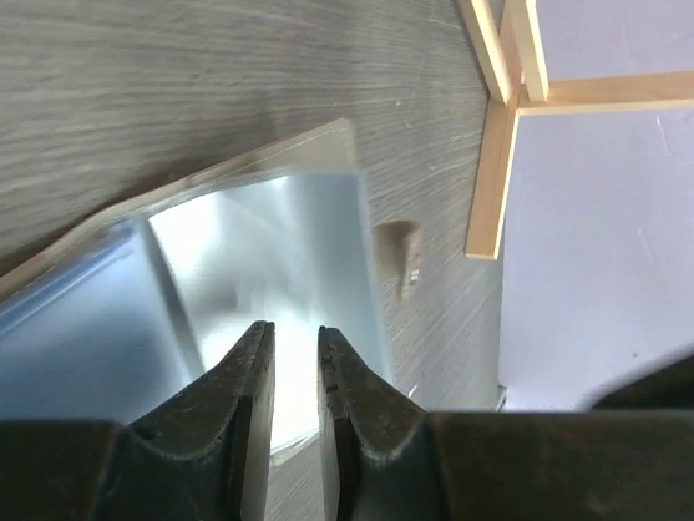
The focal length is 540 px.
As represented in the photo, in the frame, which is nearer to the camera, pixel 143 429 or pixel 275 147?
pixel 143 429

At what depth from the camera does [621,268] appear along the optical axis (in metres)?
0.57

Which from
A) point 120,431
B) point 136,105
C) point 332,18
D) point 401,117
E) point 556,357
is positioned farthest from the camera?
point 556,357

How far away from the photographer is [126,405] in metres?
0.12

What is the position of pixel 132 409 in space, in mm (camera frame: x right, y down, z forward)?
(-49, 34, 119)

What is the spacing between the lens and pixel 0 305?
0.09m

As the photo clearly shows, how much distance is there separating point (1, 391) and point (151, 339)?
0.121ft

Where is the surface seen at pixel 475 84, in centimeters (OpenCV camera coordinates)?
(9.5, -13.2, 41.4)

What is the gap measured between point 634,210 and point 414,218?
13.08 inches

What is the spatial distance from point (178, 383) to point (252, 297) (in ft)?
0.11

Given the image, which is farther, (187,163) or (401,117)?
(401,117)

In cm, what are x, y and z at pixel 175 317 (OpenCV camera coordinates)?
(-4.4, 1.5, 13.5)

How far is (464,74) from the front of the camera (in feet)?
1.26

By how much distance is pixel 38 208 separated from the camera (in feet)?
0.36

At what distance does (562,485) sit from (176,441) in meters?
0.03

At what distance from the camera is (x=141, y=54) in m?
0.13

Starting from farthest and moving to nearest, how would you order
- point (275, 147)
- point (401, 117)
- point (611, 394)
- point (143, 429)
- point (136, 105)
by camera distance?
1. point (401, 117)
2. point (275, 147)
3. point (611, 394)
4. point (136, 105)
5. point (143, 429)

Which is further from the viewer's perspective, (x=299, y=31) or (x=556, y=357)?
(x=556, y=357)

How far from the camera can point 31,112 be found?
0.11m

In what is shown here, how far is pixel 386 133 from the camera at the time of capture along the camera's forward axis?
274mm

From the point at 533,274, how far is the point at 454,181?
264 millimetres

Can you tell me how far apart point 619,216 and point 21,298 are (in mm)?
568

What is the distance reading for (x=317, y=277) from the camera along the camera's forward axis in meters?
0.17
